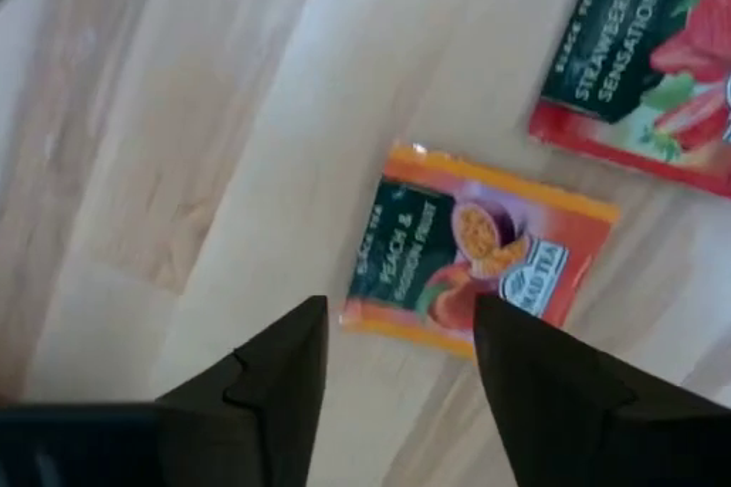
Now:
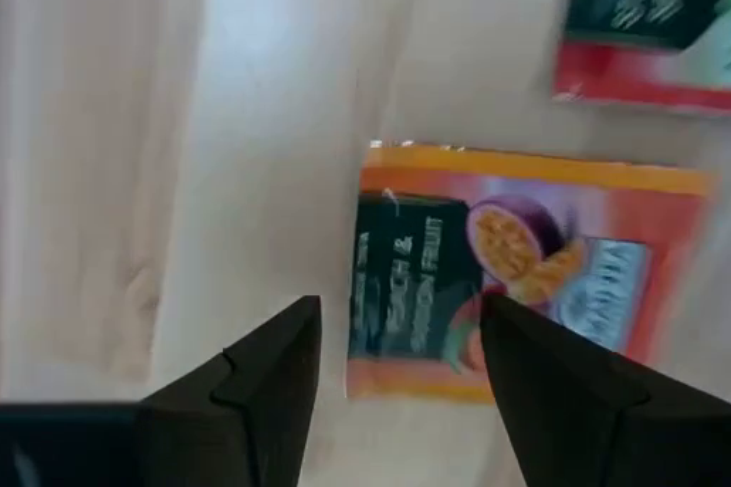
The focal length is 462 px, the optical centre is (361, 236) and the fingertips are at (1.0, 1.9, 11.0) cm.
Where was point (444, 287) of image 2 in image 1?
[428, 256]
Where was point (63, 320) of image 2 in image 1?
[126, 236]
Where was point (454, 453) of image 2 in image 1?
[408, 389]
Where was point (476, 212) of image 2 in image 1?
[460, 206]
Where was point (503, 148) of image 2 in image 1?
[487, 164]
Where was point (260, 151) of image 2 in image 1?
[314, 131]
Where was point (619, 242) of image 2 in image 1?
[552, 244]
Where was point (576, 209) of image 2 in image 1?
[528, 216]
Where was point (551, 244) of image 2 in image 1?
[507, 238]
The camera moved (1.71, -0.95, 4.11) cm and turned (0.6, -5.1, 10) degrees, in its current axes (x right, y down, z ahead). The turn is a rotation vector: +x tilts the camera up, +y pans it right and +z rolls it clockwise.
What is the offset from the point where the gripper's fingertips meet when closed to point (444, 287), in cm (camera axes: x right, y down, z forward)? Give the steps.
Match in image 1: (428, 256)
Lens distortion: small
With the camera's turn undone = (428, 256) rotated by (-0.6, 5.1, -10) degrees = (473, 245)
Parallax in y = 245 - 287 = -42 px
Pixels from centre = 245 - 236 = 9 px
Depth = (focal length * move down - pixels from centre * move ahead) / parallax = (462 * (-0.95) - 9 * 4.11) / (-42) = (-438.9 - 36.99) / (-42) = -475.89 / (-42) = 11.3 cm
Right of the camera = (x - centre x) * depth / focal length = (444 - 361) * 11.3 / 462 = 2.0 cm
Down from the camera = (y - centre y) * depth / focal length = (287 - 236) * 11.3 / 462 = 1.2 cm
From the fingertips = (right, down, depth) - fingertips = (2.0, 1.2, 11.3) - (1.0, 1.9, 11.0) = (1.0, -0.7, 0.3) cm
Between the fingers? maybe
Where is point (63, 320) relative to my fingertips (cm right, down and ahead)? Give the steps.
Match in image 1: (126, 236)
Lens distortion: small
With the camera's turn undone = (126, 236) rotated by (-0.6, 5.1, -10) degrees = (179, 276)
Parallax in x = 179 - 63 = 116 px
Pixels from centre = 179 - 361 = -182 px
Depth = (focal length * move right - pixels from centre * move ahead) / parallax = (462 * 1.71 - (-182) * 4.11) / 116 = (790.02 - (-748.02)) / 116 = 1538.04 / 116 = 13.3 cm
Right of the camera = (x - centre x) * depth / focal length = (63 - 361) * 13.3 / 462 = -8.6 cm
Down from the camera = (y - centre y) * depth / focal length = (320 - 236) * 13.3 / 462 = 2.4 cm
From the fingertips = (right, down, depth) - fingertips = (-8.6, 2.4, 13.3) - (1.0, 1.9, 11.0) = (-9.6, 0.5, 2.3) cm
Between the fingers? no
